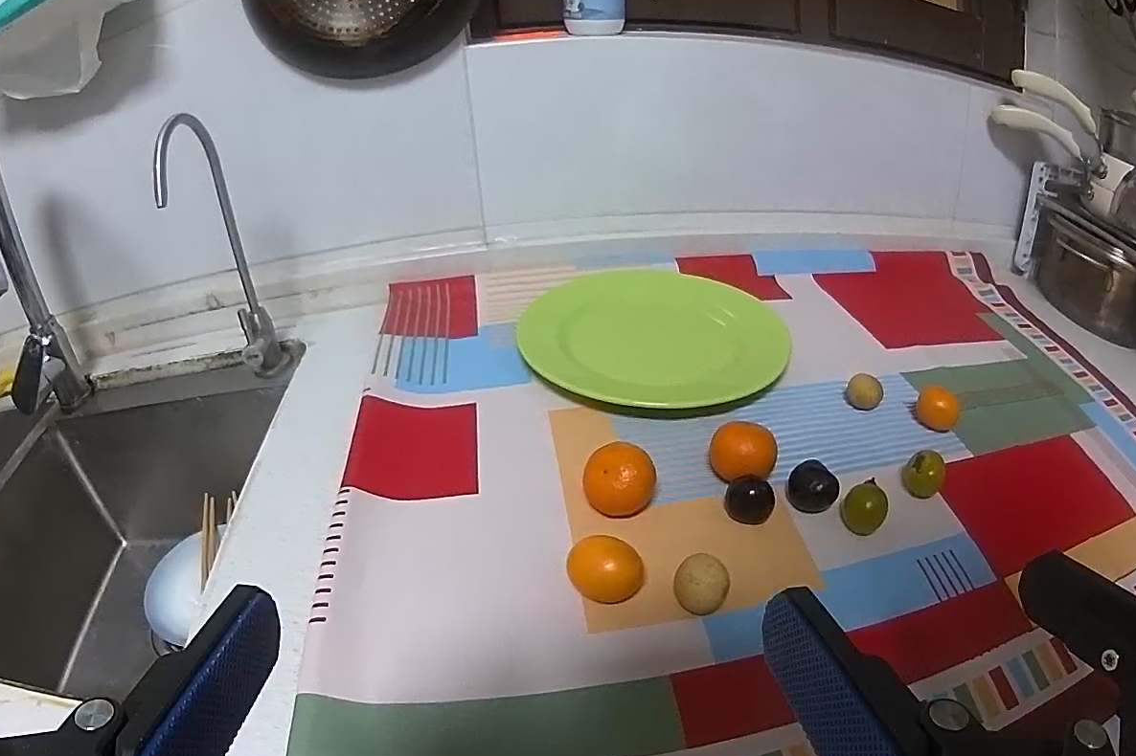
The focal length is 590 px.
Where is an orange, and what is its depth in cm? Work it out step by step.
Position in the image: (621, 471)
Endpoints: (619, 441), (619, 516)
Apparent span = 516 - 441 = 75 px
Physical span ≈ 4.0 cm
Distance = focal length * physical span / apparent span = 590 * 4.0 / 75 = 31.5 cm
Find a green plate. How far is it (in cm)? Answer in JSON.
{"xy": [615, 338], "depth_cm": 47.2}
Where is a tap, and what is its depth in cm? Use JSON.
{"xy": [51, 355], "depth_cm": 48.5}
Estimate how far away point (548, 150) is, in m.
0.52
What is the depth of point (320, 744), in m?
0.22
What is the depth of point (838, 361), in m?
0.43
